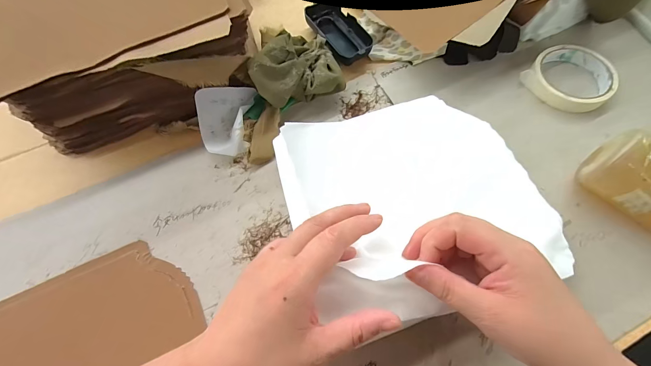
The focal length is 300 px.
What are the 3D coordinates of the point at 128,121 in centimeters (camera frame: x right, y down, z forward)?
(-23.4, -7.3, 35.3)

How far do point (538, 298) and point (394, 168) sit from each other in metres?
0.148

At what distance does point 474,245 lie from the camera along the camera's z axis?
0.650 feet

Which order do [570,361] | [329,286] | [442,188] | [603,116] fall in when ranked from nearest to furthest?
[570,361], [329,286], [442,188], [603,116]

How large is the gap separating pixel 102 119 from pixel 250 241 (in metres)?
0.227

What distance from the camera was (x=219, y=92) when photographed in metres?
0.338

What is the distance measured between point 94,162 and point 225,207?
17.9 cm

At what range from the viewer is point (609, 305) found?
271 millimetres

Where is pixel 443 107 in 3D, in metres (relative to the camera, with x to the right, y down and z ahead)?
(0.133, -0.085, 0.336)

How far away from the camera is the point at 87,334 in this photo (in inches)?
11.47

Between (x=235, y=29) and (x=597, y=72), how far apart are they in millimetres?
438

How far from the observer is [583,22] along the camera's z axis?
417 millimetres

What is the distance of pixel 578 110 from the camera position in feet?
1.149

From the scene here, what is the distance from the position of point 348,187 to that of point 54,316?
31.5 cm

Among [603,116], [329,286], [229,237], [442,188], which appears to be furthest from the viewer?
[603,116]

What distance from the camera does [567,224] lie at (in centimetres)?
30.4

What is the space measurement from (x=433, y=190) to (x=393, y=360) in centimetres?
15.6

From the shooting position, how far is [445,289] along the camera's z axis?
199mm

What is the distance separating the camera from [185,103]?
34.2cm

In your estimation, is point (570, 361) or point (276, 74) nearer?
point (570, 361)

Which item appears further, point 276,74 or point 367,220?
point 276,74

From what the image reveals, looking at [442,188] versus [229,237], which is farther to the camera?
[229,237]

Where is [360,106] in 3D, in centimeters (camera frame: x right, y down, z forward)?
(4.4, -9.7, 37.7)
